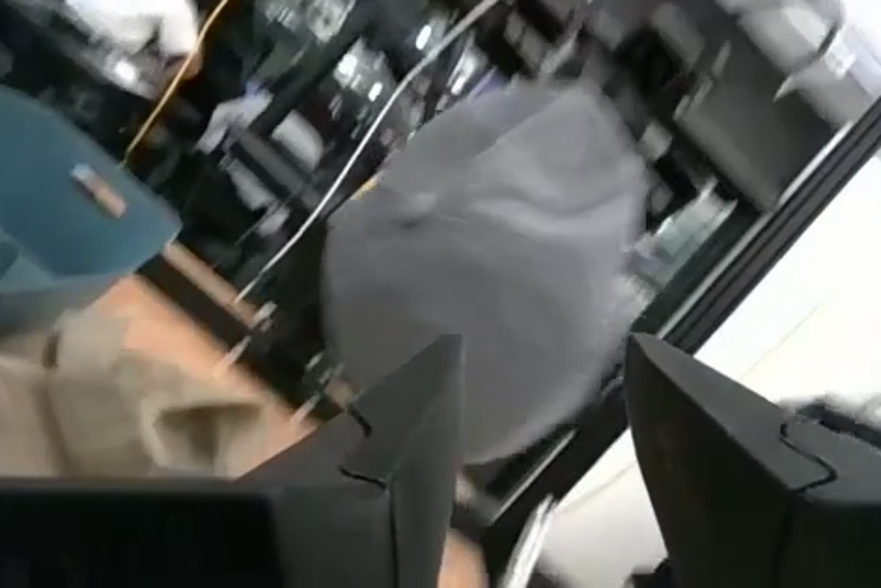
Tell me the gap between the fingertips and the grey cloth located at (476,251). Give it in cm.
about 20.1 centimeters

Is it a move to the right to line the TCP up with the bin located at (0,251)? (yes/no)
no

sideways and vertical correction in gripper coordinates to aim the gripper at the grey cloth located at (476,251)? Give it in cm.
left: 0.9 centimeters, then down: 4.7 centimeters

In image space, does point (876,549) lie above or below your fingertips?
below

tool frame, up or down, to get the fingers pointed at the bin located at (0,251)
down

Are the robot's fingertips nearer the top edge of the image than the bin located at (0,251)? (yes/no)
no

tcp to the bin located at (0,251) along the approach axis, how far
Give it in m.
about 0.231 meters

